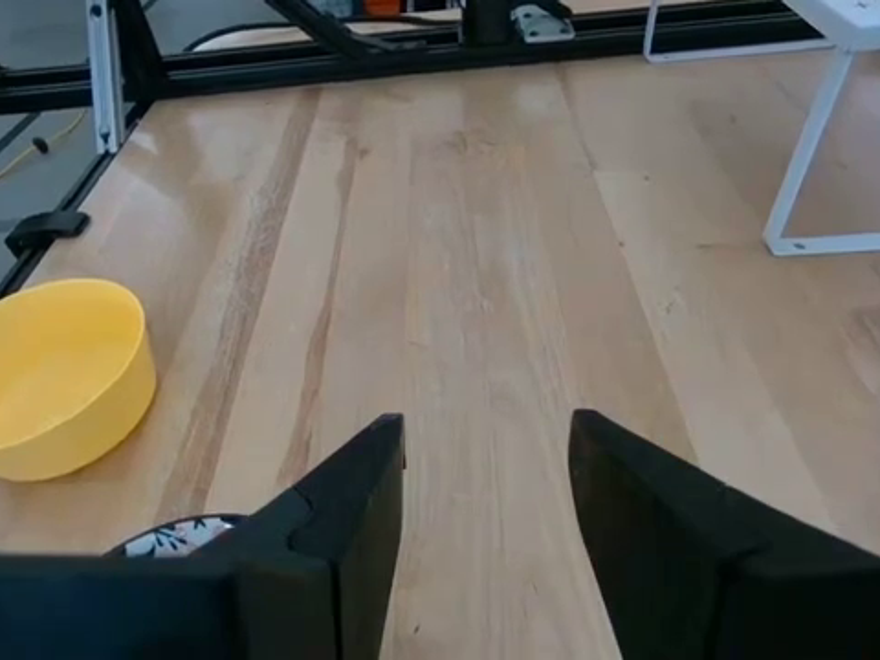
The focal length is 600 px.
gripper advance to level with the yellow bowl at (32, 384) = 218 mm
side shift to align with the yellow bowl = left by 242 mm
